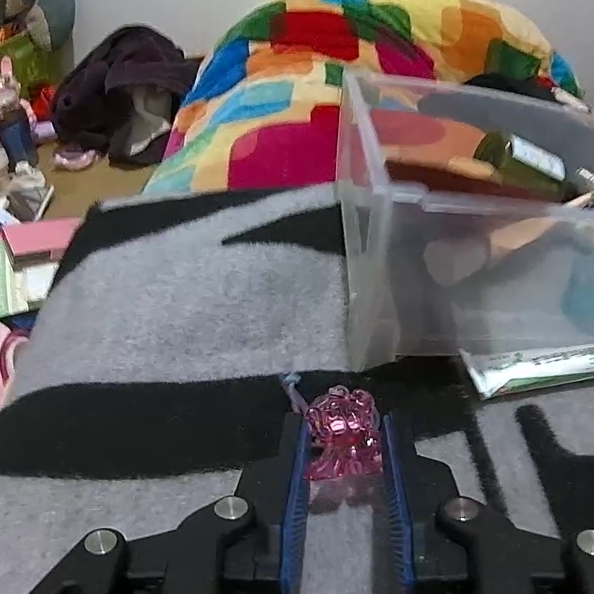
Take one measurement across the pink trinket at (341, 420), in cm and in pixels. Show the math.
True span ~ 2.8 cm
Edges: (339, 384), (345, 480)
Span in the image = sqrt((345 - 339)**2 + (480 - 384)**2) = 96 px
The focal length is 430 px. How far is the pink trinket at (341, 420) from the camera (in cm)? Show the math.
Depth = focal length * true span / span in the image = 430 * 2.8 / 96 = 12.5 cm
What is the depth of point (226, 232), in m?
0.211
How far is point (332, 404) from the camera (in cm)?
12.2
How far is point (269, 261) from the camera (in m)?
0.194
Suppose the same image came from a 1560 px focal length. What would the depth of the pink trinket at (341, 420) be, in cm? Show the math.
Depth = focal length * true span / span in the image = 1560 * 2.8 / 96 = 45.5 cm
